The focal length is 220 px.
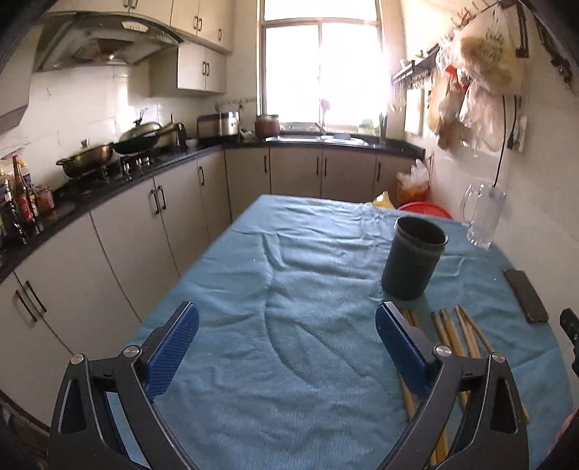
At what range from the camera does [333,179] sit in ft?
4.839

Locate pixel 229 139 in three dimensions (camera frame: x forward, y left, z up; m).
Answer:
(1.570, 0.456, 0.790)

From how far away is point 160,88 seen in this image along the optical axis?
1.145 meters

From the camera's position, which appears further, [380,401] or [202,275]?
[202,275]

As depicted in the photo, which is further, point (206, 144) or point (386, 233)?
point (206, 144)

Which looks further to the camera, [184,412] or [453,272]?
[453,272]

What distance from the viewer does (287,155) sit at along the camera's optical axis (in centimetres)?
145.9

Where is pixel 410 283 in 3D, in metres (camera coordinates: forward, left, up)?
(0.273, -0.171, -0.059)

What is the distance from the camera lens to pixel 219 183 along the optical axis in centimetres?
155.0

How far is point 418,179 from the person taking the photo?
1.106 meters

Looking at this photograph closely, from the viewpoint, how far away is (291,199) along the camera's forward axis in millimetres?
622

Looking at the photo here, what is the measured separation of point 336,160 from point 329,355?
4.544 feet

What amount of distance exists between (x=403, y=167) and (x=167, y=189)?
57.32 inches

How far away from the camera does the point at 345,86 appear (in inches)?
63.85

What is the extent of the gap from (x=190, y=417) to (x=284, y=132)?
2.084m

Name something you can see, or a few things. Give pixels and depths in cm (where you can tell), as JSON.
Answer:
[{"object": "black phone", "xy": [525, 295]}, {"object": "blue tablecloth", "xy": [290, 297], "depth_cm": 30.2}, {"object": "dark grey utensil holder", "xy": [413, 259], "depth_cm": 25.6}, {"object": "clear glass mug", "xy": [483, 217]}]

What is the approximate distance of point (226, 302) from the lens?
0.288 metres

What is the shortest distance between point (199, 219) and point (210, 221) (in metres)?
0.141
